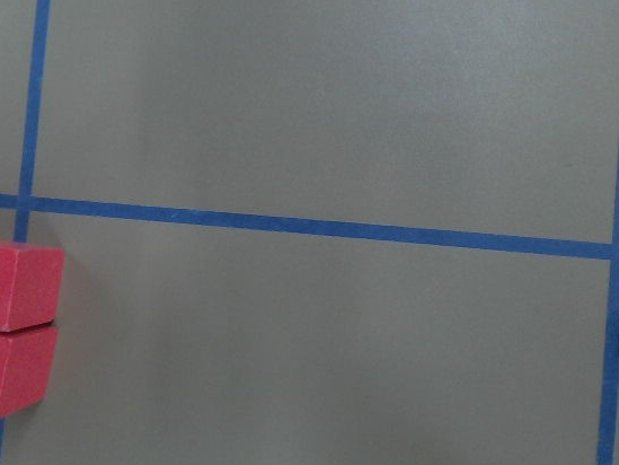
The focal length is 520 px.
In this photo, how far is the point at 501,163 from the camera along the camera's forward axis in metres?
0.331

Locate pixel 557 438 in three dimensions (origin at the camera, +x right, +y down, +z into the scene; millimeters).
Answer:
(153, 127, 324)

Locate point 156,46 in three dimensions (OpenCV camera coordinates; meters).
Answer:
(-0.106, -0.128, 0.357)

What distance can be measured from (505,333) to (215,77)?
0.830ft

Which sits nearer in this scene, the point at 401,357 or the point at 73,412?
the point at 401,357

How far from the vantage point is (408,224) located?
336mm

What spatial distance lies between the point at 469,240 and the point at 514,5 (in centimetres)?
15.5

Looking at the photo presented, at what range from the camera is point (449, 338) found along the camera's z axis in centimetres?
33.2

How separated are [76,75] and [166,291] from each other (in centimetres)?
16.5

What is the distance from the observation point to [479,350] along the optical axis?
330 mm

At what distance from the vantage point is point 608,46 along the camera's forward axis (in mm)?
326

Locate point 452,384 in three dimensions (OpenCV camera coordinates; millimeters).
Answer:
(91, 96, 331)

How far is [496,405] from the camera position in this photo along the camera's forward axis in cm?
32.8

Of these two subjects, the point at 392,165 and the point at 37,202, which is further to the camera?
the point at 37,202

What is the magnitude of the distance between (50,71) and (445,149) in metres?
0.279

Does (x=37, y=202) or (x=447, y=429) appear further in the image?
(x=37, y=202)

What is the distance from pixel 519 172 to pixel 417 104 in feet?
0.254

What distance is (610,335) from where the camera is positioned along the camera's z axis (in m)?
0.322

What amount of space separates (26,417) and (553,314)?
0.357m

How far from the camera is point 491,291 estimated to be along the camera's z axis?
33.0 cm

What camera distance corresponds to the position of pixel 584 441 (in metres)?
0.322
